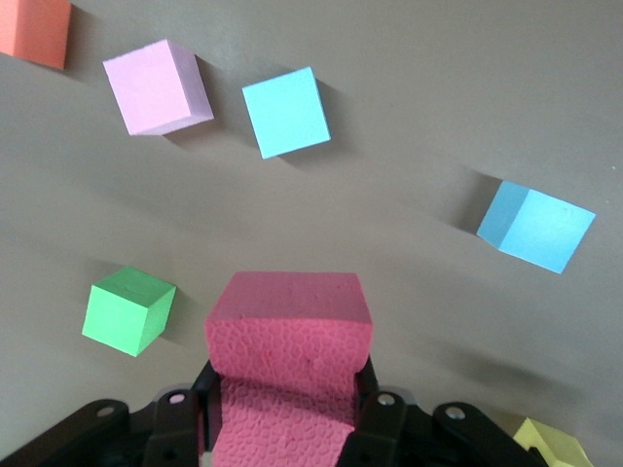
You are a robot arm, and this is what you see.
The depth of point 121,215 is forty-one centimetres.
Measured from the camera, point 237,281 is sixteen centimetres away.
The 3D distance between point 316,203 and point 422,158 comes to twelve centimetres.
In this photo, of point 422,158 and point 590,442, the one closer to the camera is point 422,158.
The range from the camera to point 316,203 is thirty-nine centimetres.
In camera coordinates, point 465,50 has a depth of thirty-five centimetres.
